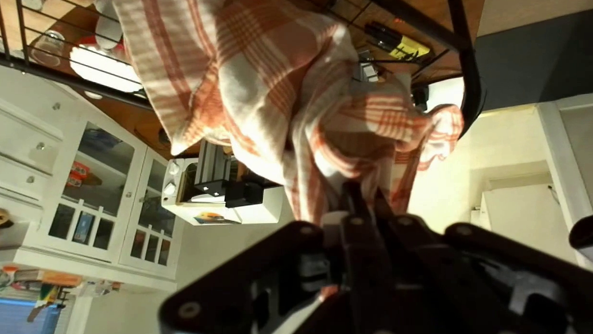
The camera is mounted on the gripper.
pixel [380, 43] camera depth (m): 0.73
pixel [484, 322] distance to camera (m): 0.07
closer to camera (pixel [420, 278] vs pixel [48, 117]): pixel [420, 278]
